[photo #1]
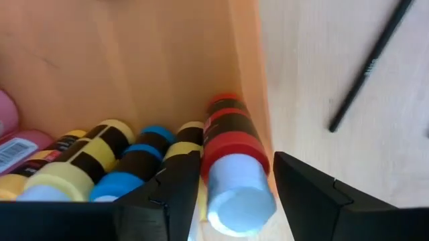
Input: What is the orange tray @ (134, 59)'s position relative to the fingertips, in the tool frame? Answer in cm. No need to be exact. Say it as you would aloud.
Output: Left seven centimetres; up four centimetres; forward seven centimetres.
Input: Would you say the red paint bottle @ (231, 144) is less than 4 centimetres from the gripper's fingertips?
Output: Yes.
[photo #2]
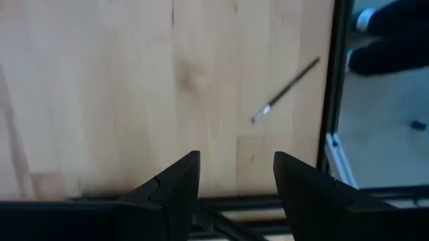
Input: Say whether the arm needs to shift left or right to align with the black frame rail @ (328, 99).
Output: Right.
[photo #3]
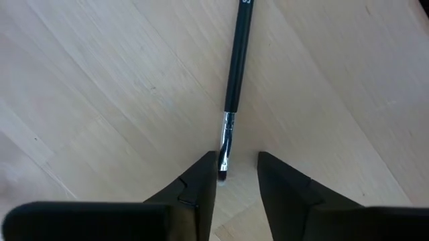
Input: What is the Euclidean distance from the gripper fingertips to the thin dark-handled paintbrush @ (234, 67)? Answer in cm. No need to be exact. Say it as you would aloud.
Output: Five centimetres.
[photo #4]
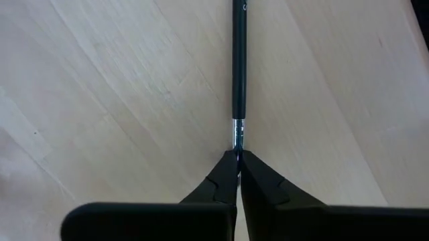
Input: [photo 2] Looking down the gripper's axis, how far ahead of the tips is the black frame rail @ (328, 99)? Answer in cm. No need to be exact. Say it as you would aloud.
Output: Twenty-four centimetres.
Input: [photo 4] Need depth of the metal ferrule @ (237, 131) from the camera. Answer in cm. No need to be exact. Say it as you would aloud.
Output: Ten centimetres.
